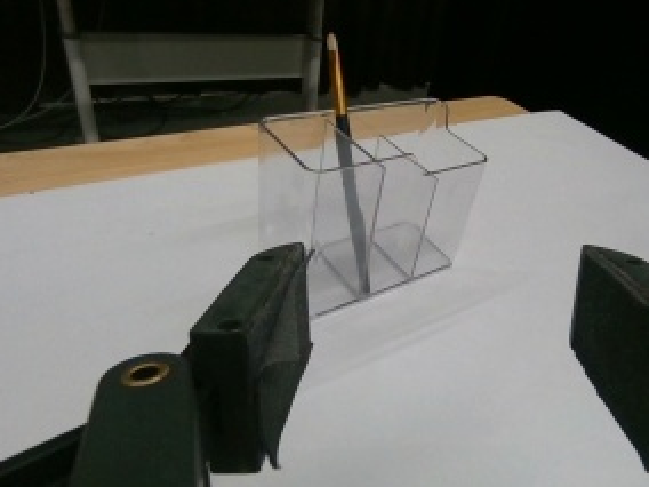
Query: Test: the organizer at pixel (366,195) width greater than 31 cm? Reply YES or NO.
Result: NO
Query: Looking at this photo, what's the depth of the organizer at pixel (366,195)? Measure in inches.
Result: approx. 10.1 in
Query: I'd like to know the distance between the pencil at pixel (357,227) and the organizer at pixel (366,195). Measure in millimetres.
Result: approx. 20 mm
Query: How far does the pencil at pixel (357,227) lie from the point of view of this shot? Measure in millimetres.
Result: approx. 267 mm
